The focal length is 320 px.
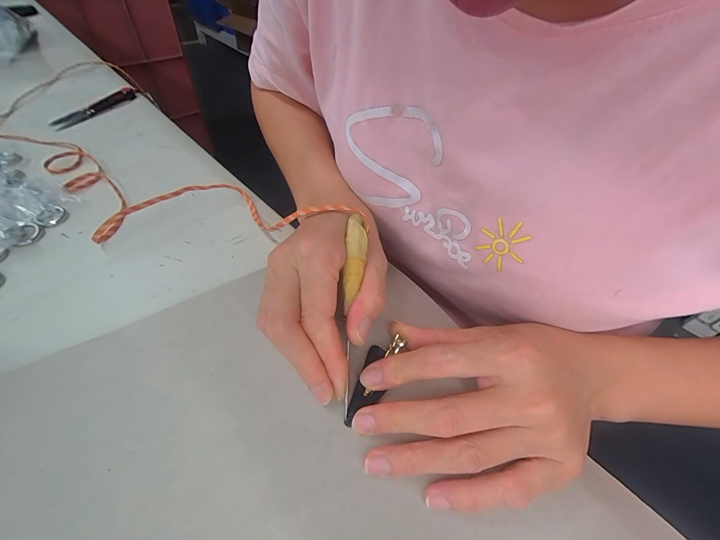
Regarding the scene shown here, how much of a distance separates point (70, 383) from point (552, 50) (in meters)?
0.312

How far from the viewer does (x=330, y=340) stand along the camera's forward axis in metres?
0.176

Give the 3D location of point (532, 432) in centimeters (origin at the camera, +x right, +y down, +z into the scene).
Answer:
(8.5, 8.0, 15.7)

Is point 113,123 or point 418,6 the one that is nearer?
point 418,6

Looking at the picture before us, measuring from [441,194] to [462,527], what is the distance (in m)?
0.185

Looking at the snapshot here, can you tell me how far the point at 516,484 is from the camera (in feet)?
0.494

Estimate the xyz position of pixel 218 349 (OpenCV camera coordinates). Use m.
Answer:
(-0.095, 0.053, 0.213)

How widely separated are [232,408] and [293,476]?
53mm

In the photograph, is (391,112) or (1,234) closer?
(391,112)

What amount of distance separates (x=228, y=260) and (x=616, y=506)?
0.946 ft

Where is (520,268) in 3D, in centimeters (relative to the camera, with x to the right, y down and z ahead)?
(9.4, -0.1, 18.7)

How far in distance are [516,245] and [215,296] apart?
20.6 cm

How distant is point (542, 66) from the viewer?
150 millimetres

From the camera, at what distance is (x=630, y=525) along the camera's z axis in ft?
0.524

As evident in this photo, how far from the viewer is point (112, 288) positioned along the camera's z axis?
0.237m

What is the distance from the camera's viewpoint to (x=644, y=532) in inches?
6.23

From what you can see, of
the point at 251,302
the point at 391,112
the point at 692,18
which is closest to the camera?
the point at 692,18

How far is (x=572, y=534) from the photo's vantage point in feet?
0.503

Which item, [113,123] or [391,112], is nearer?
[391,112]

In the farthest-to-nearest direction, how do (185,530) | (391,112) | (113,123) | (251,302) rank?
(113,123), (251,302), (391,112), (185,530)

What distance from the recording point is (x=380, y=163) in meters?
0.219

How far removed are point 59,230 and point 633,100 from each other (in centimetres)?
40.0

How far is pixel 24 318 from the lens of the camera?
0.723 feet
